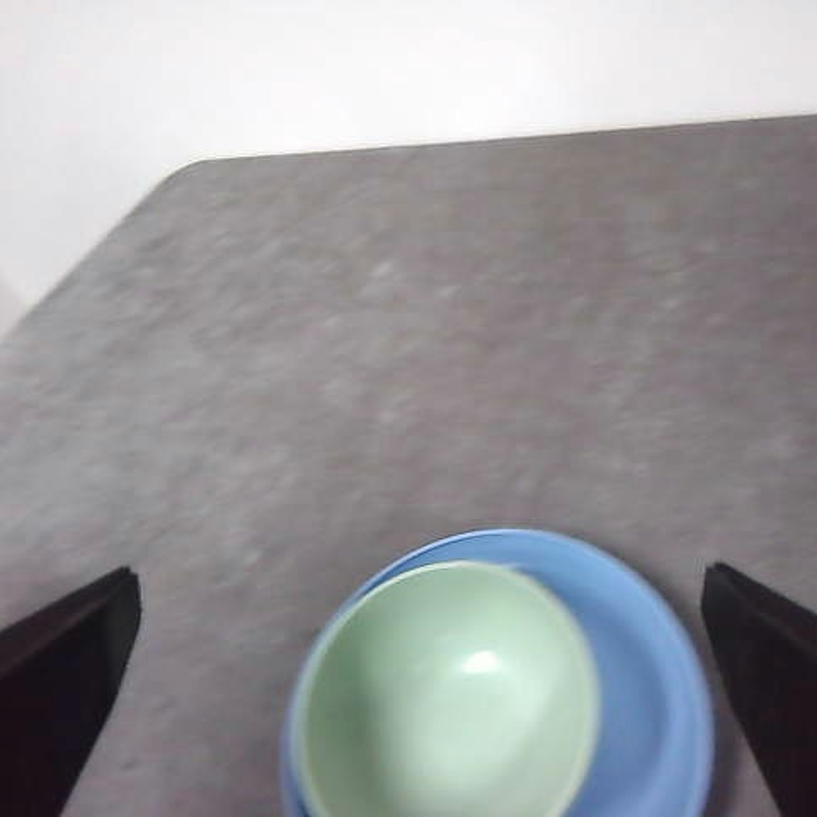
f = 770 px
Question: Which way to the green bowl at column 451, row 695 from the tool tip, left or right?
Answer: Right

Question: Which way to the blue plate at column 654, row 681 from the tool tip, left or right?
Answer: Right

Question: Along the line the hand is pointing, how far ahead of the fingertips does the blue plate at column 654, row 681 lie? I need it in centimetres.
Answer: 18.5cm

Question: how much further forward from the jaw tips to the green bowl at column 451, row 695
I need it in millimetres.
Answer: 206mm

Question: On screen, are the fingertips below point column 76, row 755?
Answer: No

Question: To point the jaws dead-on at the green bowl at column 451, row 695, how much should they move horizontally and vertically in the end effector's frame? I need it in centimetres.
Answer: 1.5cm right and 20.6cm down

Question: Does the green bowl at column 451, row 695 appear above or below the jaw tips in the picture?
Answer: Below

